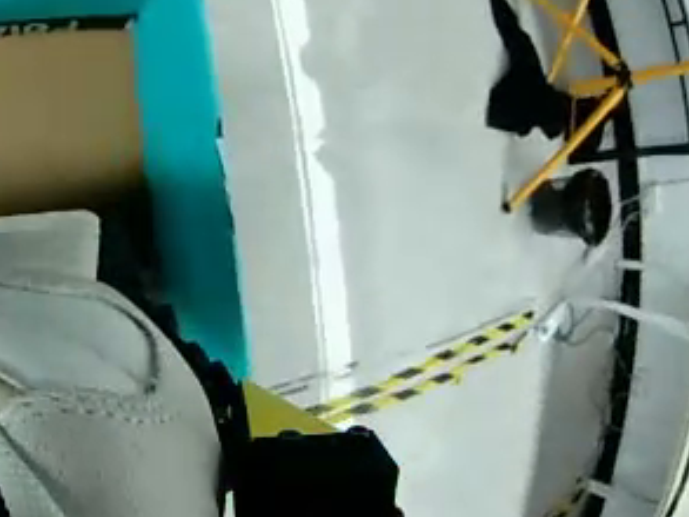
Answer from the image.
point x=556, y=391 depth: 2.20 meters
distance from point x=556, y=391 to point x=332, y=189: 1.59 meters
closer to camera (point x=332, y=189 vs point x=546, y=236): point x=332, y=189
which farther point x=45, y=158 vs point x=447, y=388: point x=447, y=388
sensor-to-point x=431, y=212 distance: 1.60 meters
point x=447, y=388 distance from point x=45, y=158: 1.64 meters
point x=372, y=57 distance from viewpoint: 1.43 meters
